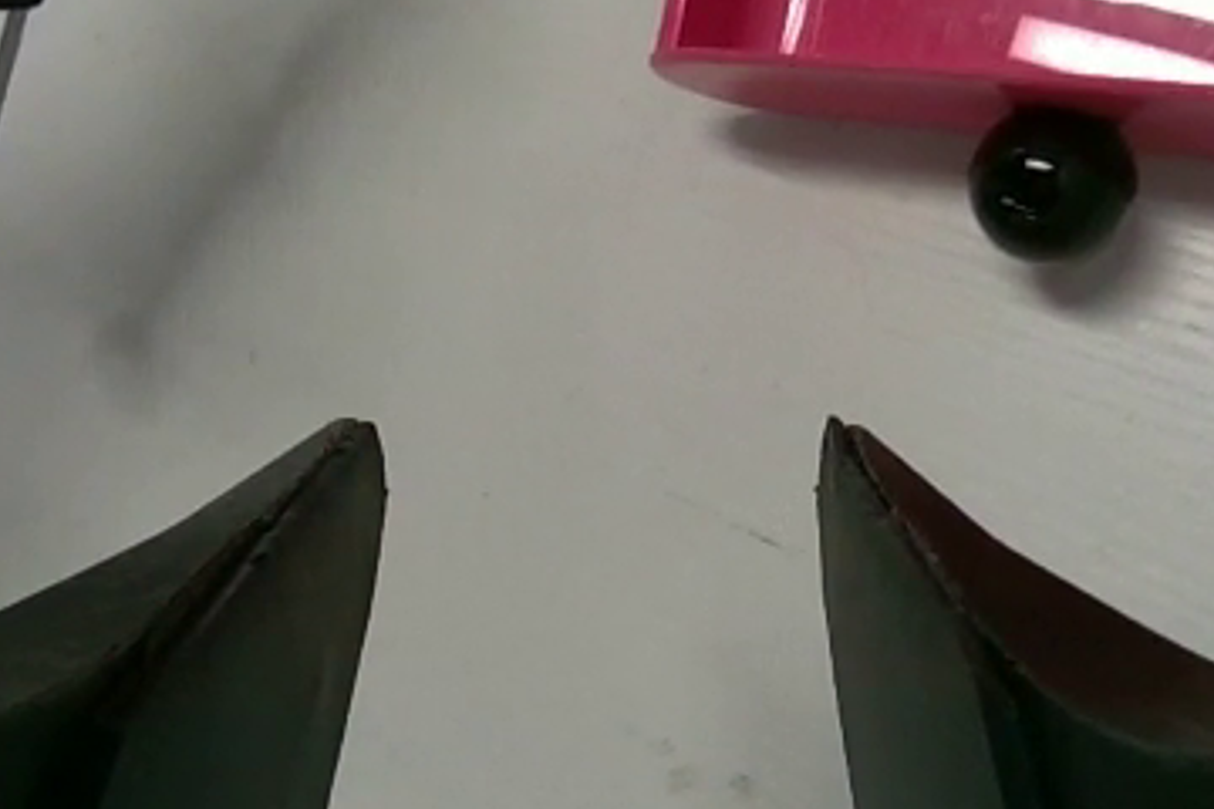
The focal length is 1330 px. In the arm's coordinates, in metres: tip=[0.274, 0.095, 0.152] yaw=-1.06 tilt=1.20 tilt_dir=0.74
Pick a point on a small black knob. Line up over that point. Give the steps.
Small black knob: pixel (1053, 180)
Spot straight below the gripper: (973, 535)
Offset right in the picture ≈ 0.028 m
Offset up in the picture ≈ 0.061 m
Picture right, in the arm's axes = (cos(yaw), sin(yaw)) = (cos(-1.06), sin(-1.06)) = (0.489, -0.872)
Picture up, in the arm's axes = (-sin(yaw), cos(yaw)) = (0.872, 0.489)
Move = offset right × picture right + offset up × picture up = 0.028 × (0.489, -0.872) + 0.061 × (0.872, 0.489) = (0.067, 0.005) m
Target = tip + move = (0.274, 0.095) + (0.067, 0.005) = (0.341, 0.100) m
Length of the move = √(0.067² + 0.005²) = 0.067 m
Already lined up (within 0.02 m)? 0.067 ≥ 0.02, so no
